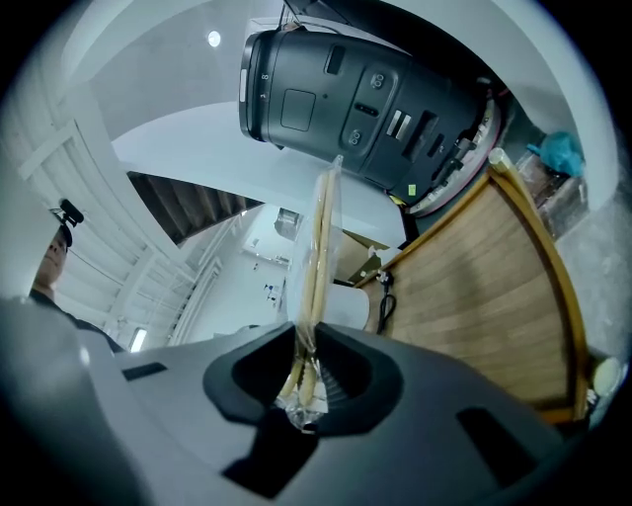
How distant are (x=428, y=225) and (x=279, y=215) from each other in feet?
5.697

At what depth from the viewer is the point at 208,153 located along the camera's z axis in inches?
28.20

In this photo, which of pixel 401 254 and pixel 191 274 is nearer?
pixel 401 254

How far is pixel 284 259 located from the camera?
3.564m

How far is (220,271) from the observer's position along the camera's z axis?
313.4 centimetres

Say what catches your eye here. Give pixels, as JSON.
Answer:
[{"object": "wrapped chopsticks", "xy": [319, 247]}]

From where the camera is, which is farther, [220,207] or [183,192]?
[220,207]

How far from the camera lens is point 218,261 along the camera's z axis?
3.022m

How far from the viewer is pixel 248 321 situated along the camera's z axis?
273.4cm

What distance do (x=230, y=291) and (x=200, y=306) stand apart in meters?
0.708

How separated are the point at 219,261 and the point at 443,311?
3.663 metres

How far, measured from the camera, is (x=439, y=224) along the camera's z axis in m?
0.210

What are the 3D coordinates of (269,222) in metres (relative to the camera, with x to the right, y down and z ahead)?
(-1.053, -0.773, 3.806)

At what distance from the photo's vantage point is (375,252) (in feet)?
2.176

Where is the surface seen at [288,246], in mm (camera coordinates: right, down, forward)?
(-504, -141, 3652)

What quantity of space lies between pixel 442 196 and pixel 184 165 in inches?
52.97

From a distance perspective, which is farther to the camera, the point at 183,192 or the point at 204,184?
the point at 183,192

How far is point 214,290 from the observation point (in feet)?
9.470
